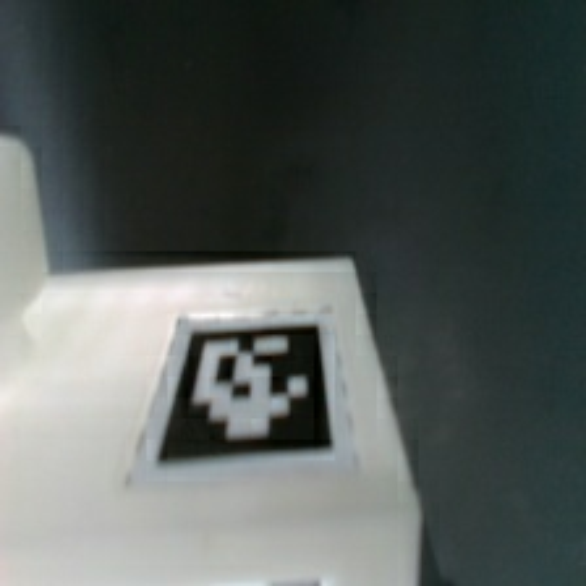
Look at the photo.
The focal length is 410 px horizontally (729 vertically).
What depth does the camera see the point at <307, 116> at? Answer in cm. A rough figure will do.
12 cm

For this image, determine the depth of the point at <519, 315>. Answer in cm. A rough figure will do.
14 cm

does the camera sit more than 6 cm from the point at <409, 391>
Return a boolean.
True

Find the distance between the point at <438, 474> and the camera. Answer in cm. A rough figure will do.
15 cm

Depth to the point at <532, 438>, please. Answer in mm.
149 mm

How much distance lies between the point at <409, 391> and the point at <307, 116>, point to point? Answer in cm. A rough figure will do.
6 cm

